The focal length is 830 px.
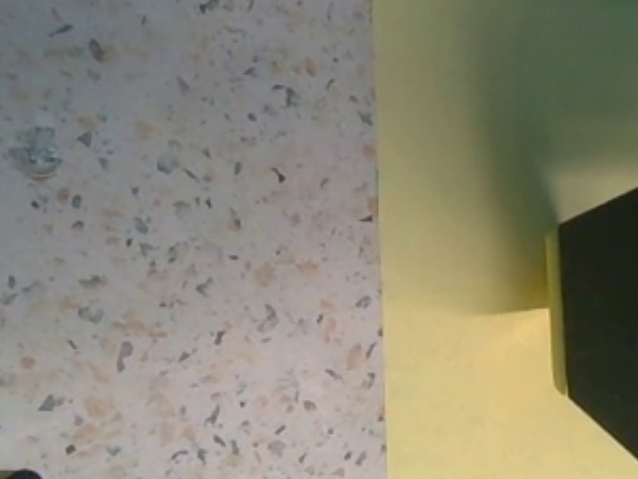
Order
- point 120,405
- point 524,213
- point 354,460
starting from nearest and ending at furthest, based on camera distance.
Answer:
point 120,405
point 354,460
point 524,213

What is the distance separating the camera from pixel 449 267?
0.597ft

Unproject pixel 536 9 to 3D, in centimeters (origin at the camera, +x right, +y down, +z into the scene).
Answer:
(5.2, -5.5, 19.2)

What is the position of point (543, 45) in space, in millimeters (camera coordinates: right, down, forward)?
(54, -47, 193)

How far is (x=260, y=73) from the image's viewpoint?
15.9cm

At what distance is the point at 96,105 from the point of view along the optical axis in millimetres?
145

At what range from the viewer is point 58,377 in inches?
5.68

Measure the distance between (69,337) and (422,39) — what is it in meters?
0.092

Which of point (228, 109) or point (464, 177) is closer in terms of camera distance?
point (228, 109)

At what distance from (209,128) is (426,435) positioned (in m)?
0.081

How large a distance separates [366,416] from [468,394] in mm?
27

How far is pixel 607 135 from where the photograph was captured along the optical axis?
205 millimetres

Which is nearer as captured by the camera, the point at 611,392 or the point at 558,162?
the point at 611,392

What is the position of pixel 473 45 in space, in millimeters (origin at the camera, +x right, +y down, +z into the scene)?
(35, -44, 183)

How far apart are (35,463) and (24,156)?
0.050 m

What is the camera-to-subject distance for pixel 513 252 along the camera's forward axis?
191 millimetres

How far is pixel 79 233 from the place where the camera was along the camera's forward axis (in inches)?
5.70

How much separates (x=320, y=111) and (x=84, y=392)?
0.067 metres

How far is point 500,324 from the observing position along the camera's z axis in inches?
7.47

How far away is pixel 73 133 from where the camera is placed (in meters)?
0.144

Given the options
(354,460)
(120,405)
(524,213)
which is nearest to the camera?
(120,405)

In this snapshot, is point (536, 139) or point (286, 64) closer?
point (286, 64)
